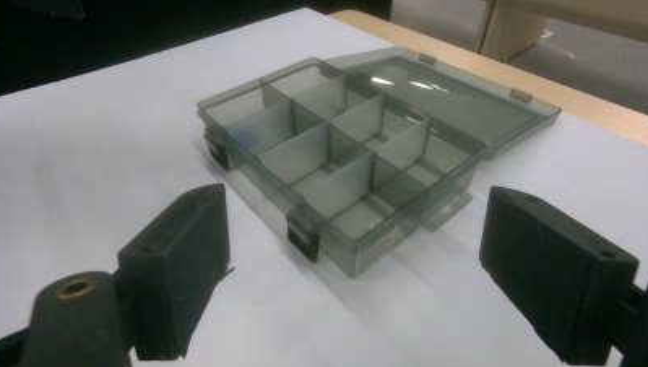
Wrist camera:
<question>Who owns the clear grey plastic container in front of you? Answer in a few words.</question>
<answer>I can't tell from the photo.</answer>
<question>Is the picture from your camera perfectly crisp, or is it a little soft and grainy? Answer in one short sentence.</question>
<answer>The picture is a little soft and grainy.</answer>
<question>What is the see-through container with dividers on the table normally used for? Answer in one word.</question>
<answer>Storage</answer>
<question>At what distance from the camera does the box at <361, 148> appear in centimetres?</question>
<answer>Approx. 25.4 cm.</answer>
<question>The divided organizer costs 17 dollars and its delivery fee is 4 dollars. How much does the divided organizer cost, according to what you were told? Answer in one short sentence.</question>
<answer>The divided organizer costs 17 dollars.</answer>
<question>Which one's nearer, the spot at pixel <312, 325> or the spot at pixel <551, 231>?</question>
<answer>The spot at pixel <551, 231>.</answer>
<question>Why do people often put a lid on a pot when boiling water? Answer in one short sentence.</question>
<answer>A lid keeps the heat in so the water boils faster.</answer>
